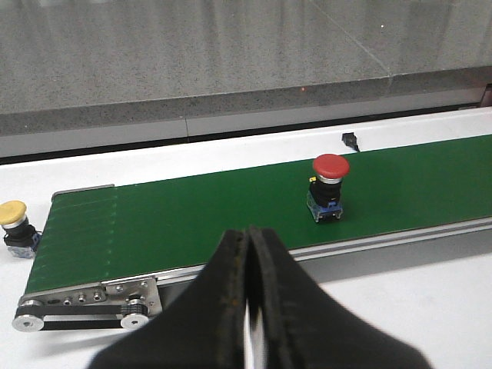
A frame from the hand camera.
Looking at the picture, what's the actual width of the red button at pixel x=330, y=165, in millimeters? I'd say 38 mm.
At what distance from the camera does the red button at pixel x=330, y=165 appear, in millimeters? Roughly 402 mm.
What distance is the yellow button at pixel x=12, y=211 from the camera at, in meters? Approximately 0.458 m.
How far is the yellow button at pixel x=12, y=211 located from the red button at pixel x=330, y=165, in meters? About 0.380 m.
